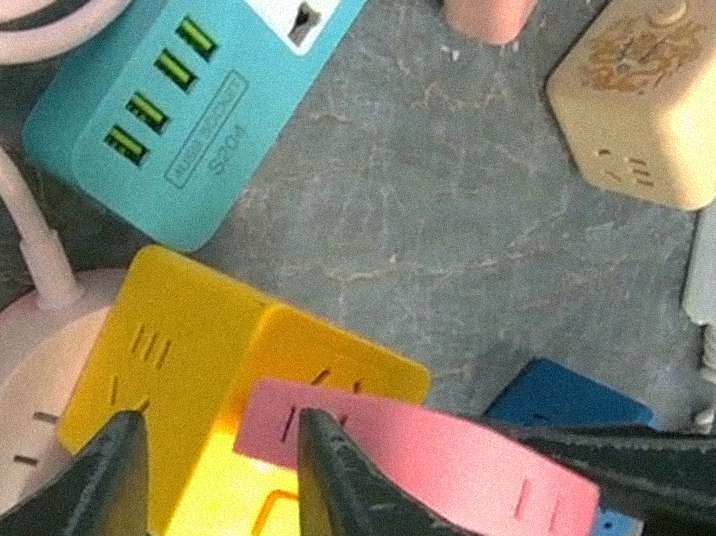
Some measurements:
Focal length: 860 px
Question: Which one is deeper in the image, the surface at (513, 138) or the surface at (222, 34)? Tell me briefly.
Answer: Looks like the surface at (513, 138).

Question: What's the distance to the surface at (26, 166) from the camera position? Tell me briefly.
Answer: Somewhere near 22.0 centimeters.

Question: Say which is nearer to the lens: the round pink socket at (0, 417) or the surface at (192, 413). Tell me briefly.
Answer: The surface at (192, 413) is nearer.

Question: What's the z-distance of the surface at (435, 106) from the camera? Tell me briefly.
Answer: 31.6 centimeters.

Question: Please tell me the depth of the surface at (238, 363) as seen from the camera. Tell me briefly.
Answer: Depth: 17.2 centimeters.

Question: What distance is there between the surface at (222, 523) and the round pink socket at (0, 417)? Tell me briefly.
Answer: Estimated: 7.8 centimeters.

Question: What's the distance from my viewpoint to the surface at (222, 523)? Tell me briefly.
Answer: Roughly 18.0 centimeters.

